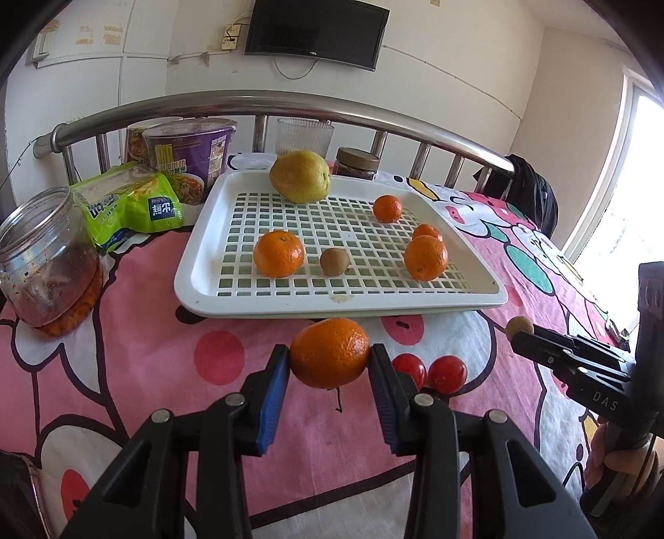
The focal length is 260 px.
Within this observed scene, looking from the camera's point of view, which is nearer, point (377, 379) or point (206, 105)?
point (377, 379)

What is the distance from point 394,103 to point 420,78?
0.29m

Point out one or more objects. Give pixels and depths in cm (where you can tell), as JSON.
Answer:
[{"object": "kiwi", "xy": [519, 326], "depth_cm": 16.0}, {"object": "brown-lidded jar", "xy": [357, 163], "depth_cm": 36.0}, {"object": "white slotted tray", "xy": [195, 286], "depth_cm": 15.9}, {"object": "green snack bag", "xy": [129, 205], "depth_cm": 19.4}, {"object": "glass jar", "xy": [48, 265]}, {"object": "steel rail", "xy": [291, 106], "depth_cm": 43.8}]

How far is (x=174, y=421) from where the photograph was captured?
0.214 ft

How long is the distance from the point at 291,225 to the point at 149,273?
16.0 cm

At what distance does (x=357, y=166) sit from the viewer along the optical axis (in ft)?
1.19

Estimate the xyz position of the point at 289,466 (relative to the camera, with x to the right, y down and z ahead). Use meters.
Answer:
(-0.022, 0.103, 0.119)

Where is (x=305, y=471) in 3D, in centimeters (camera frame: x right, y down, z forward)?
(-1.3, 10.6, 11.8)

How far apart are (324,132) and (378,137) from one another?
301 millimetres

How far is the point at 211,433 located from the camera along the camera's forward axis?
0.06m

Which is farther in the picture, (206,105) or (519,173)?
(519,173)

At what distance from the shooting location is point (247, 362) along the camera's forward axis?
163 millimetres

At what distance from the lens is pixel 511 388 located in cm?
18.2

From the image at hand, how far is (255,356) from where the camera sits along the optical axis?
0.17 metres

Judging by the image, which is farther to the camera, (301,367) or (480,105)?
(480,105)

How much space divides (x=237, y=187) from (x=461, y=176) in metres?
1.96

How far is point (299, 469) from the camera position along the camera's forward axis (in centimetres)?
11.8

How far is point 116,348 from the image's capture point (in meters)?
0.14
